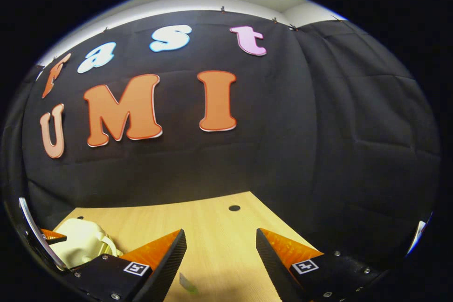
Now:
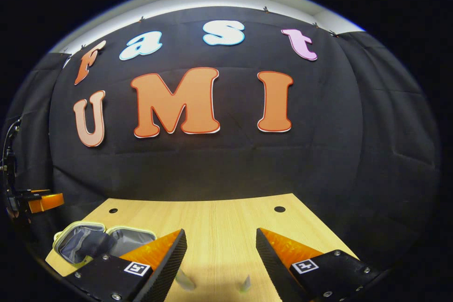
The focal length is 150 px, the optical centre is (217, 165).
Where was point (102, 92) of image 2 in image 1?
[61, 105]
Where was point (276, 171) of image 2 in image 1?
[226, 170]
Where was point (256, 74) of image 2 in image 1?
[197, 75]
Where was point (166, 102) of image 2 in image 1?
[113, 111]
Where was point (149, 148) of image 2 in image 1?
[102, 156]
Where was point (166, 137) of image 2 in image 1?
[115, 145]
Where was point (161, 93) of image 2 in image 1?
[109, 103]
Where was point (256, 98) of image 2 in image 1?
[198, 99]
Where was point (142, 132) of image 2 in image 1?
[94, 141]
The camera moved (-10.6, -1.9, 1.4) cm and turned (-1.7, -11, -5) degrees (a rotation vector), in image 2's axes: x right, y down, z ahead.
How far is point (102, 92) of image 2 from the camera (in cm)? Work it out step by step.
Same point in image 1: (61, 105)
Lens distortion: too large to triangulate
Estimated depth ≈ 46.0 cm
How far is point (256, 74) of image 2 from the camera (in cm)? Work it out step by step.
Same point in image 1: (197, 75)
Lens distortion: too large to triangulate
Estimated depth ≈ 49.9 cm
